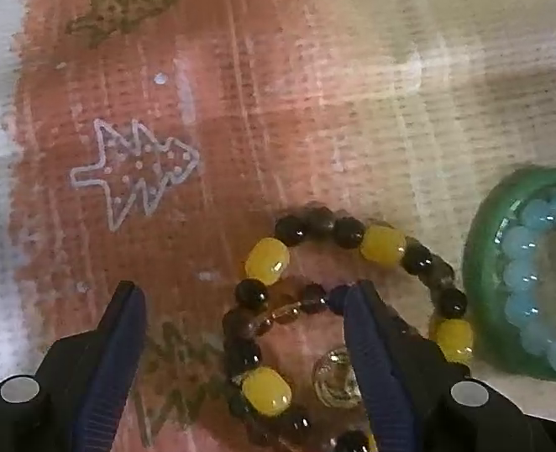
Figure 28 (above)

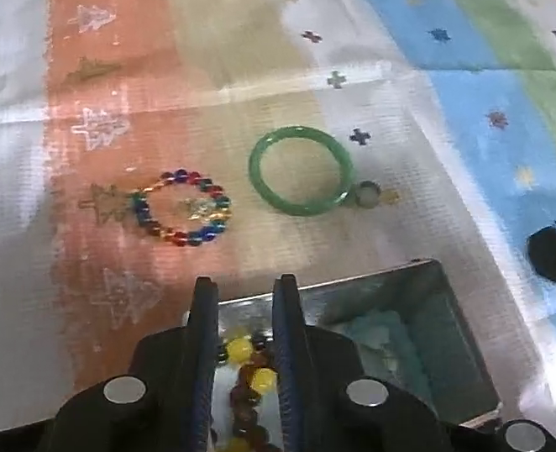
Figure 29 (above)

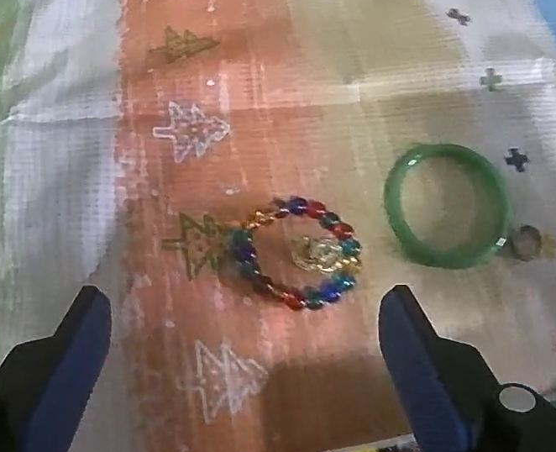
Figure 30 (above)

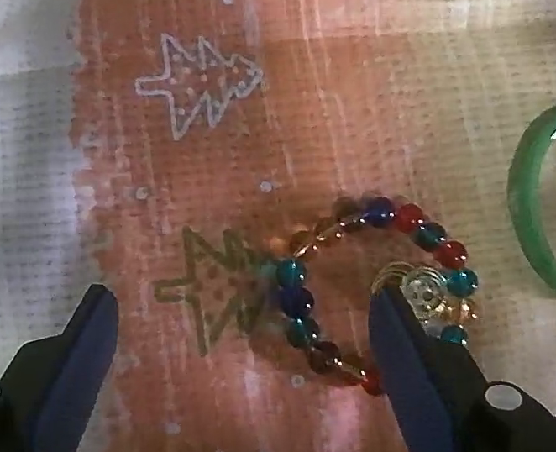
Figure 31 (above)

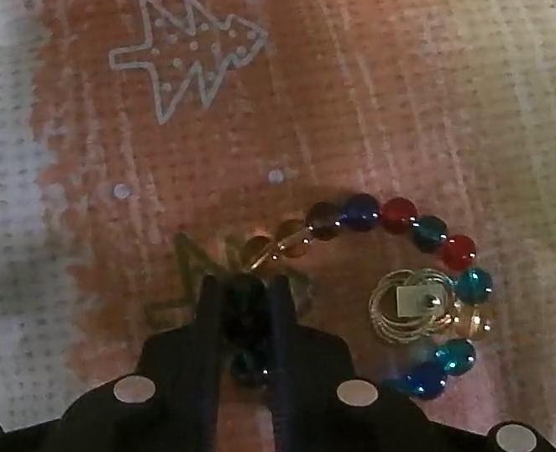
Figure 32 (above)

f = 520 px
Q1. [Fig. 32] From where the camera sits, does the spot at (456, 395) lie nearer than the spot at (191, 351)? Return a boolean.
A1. False

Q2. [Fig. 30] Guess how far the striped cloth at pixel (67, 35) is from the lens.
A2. 0.30 meters

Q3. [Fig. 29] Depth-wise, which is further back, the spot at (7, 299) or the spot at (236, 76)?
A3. The spot at (236, 76)

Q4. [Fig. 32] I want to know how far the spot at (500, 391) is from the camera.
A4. 0.12 meters

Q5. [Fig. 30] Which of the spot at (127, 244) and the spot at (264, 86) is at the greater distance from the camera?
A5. The spot at (264, 86)

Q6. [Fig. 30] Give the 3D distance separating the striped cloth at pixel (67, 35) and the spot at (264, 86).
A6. 0.13 meters

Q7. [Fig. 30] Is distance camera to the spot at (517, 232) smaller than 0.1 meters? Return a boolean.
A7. False

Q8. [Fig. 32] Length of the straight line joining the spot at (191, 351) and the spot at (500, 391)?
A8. 0.08 meters

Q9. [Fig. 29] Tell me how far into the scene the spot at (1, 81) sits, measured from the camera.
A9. 0.36 meters

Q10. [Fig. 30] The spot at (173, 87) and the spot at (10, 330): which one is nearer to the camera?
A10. The spot at (10, 330)

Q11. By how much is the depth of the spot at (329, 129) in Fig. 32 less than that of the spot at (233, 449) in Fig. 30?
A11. 0.09 meters

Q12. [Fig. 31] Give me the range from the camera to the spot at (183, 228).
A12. 0.16 meters

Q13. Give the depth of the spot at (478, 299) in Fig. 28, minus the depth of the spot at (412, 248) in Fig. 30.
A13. -0.11 meters

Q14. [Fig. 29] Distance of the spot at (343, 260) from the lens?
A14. 0.34 meters

